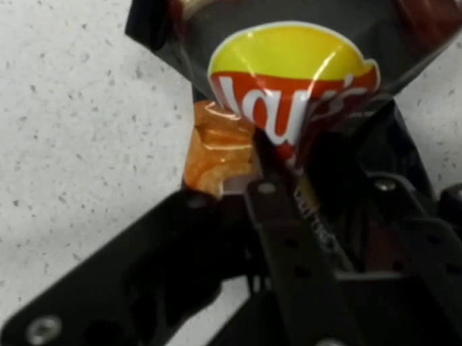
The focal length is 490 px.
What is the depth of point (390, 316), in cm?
8.4
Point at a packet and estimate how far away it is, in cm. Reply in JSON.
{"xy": [296, 34], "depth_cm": 13.4}
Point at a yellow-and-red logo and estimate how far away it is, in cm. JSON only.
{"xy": [293, 75], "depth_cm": 13.3}
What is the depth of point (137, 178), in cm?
22.3
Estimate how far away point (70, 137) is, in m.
0.221
